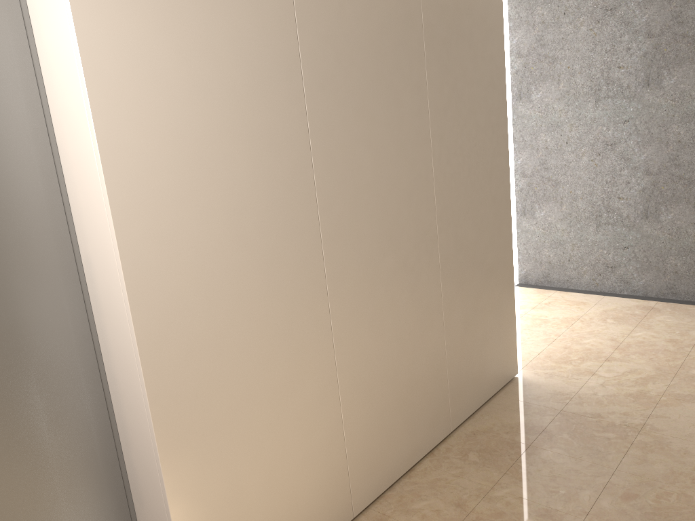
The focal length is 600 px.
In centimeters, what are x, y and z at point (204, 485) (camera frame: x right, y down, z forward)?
(-45, 72, 192)

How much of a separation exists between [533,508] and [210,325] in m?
1.58

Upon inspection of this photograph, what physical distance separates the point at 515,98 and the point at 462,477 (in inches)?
137

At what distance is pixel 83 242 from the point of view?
5.74 feet

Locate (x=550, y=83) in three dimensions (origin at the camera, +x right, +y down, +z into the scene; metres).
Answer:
(1.66, -1.45, 4.92)

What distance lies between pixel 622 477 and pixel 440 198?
4.85 ft

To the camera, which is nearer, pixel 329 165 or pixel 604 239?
pixel 329 165

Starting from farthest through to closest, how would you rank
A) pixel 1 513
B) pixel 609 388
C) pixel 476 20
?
pixel 609 388 → pixel 476 20 → pixel 1 513

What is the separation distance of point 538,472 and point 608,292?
8.99 ft

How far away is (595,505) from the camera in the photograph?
2469 millimetres

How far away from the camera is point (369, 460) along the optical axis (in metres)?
2.58

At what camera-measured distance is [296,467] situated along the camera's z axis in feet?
7.34

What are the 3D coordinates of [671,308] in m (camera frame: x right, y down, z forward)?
(2.44, 0.36, 4.53)

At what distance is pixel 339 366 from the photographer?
2.39 meters

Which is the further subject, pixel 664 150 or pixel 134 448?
pixel 664 150

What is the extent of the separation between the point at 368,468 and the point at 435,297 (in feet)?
2.78

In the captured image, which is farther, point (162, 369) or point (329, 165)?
point (329, 165)

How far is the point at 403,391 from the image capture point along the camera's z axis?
2.75m

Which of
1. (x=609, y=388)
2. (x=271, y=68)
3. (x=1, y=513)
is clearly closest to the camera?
(x=1, y=513)

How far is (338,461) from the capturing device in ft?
7.95

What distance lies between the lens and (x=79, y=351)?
1789mm

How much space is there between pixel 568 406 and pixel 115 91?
2.76m

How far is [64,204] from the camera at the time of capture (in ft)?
5.69
